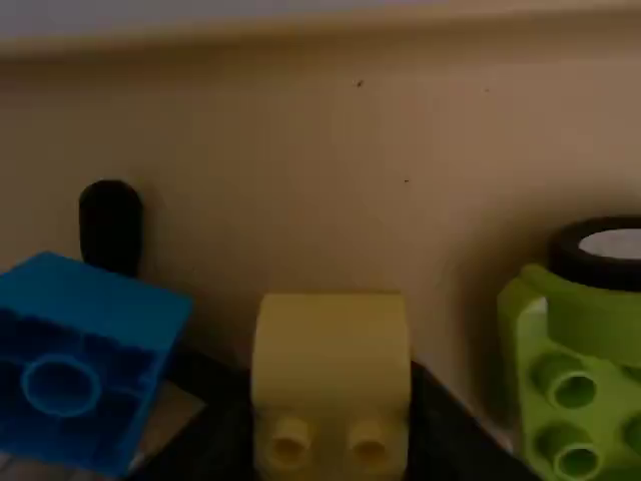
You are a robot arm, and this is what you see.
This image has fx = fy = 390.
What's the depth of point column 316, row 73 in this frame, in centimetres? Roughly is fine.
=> 8 centimetres
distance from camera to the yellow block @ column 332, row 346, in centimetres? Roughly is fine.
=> 8 centimetres
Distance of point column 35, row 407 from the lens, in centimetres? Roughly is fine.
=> 7 centimetres
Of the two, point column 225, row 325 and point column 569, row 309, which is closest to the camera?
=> point column 569, row 309
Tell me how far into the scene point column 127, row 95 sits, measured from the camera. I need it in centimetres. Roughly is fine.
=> 8 centimetres
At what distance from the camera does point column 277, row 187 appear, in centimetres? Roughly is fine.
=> 9 centimetres
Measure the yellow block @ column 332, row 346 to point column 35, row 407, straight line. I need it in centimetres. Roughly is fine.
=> 5 centimetres
